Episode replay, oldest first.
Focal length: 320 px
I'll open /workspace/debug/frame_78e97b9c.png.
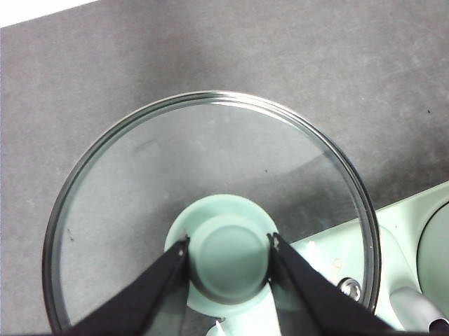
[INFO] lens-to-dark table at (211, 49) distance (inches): 16.3
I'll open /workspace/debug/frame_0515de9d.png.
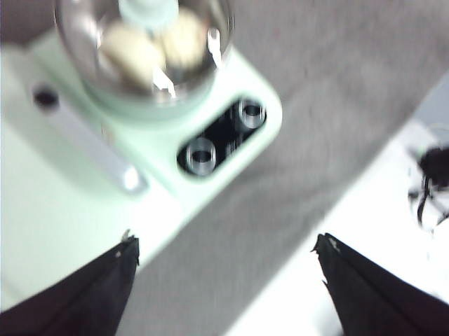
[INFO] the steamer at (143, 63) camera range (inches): 11.5
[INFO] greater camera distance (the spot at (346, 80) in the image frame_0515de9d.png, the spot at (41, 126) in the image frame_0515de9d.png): spot at (346, 80) in the image frame_0515de9d.png
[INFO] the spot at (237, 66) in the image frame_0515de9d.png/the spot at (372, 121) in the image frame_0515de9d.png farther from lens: spot at (372, 121) in the image frame_0515de9d.png
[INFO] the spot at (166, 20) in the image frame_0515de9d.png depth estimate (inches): 10.7
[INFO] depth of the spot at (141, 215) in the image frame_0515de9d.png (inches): 12.3
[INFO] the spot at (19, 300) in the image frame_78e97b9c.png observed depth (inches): 13.2
